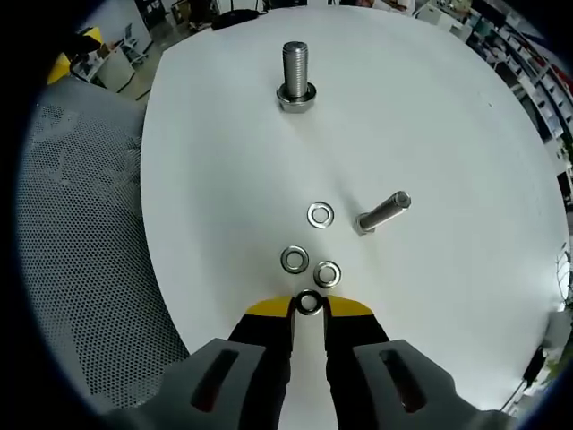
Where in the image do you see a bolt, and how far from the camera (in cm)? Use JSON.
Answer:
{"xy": [383, 212], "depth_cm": 9.6}

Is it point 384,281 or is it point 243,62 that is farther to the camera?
point 243,62

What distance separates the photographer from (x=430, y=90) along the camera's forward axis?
183 mm

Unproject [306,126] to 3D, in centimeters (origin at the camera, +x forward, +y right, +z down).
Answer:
(16.1, 0.7, -8.1)

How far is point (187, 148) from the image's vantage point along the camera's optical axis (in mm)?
159

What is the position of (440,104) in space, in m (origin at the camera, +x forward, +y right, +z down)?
(0.177, 0.202, -0.157)

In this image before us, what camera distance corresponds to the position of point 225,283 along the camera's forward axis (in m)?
0.129

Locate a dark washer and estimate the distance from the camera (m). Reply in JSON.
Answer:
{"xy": [309, 303], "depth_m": 0.126}

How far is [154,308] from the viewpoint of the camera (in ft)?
0.423

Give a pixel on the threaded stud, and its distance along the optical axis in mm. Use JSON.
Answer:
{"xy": [295, 72], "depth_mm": 120}

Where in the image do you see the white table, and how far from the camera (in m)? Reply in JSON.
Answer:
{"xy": [224, 178], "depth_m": 0.149}

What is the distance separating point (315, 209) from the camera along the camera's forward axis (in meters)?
0.142

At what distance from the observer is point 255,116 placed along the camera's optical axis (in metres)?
0.165

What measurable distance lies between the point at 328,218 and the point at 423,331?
0.136 meters

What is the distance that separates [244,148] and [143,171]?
0.415 feet

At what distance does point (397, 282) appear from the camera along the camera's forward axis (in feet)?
0.418

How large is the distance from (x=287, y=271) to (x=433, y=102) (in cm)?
28.0

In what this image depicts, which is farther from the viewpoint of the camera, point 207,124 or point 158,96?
point 158,96

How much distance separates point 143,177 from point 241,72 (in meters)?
0.178

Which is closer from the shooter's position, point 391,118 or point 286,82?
point 286,82

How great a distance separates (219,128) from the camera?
0.163 m
